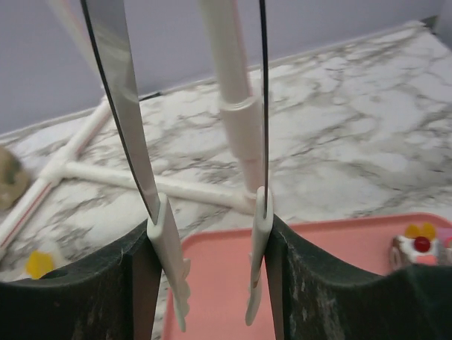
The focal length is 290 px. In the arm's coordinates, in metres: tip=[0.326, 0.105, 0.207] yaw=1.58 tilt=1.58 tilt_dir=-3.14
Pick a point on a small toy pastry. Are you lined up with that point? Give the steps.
Small toy pastry: pixel (415, 246)
Going straight down, the gripper lands at: (271, 321)
Error right in the image ≈ 0.135 m
Error up in the image ≈ 0.036 m
Image right, in the arm's axes = (cos(yaw), sin(yaw)) = (cos(1.58), sin(1.58)) = (-0.009, 1.000)
Image up, in the arm's axes = (-sin(yaw), cos(yaw)) = (-1.000, -0.009)
Move = error right × image right + error up × image up = 0.135 × (-0.009, 1.000) + 0.036 × (-1.000, -0.009) = (-0.037, 0.135) m
Goal = tip + move = (0.326, 0.105) + (-0.037, 0.135) = (0.289, 0.240) m
Distance to move = √((-0.037)² + 0.135²) = 0.140 m
Lined up (within 0.02 m)? 0.140 ≥ 0.02, so no
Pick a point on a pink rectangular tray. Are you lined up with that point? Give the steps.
Pink rectangular tray: pixel (218, 334)
Going straight down, the gripper lands at: (271, 321)
Error right in the image ≈ -0.055 m
Error up in the image ≈ -0.007 m
Image right, in the arm's axes = (cos(yaw), sin(yaw)) = (cos(1.58), sin(1.58)) = (-0.009, 1.000)
Image up, in the arm's axes = (-sin(yaw), cos(yaw)) = (-1.000, -0.009)
Move = error right × image right + error up × image up = -0.055 × (-0.009, 1.000) + (-0.007) × (-1.000, -0.009) = (0.007, -0.055) m
Goal = tip + move = (0.326, 0.105) + (0.007, -0.055) = (0.333, 0.050) m
Distance to move = √(0.007² + (-0.055)²) = 0.055 m
Lined up (within 0.02 m)? 0.055 ≥ 0.02, so no
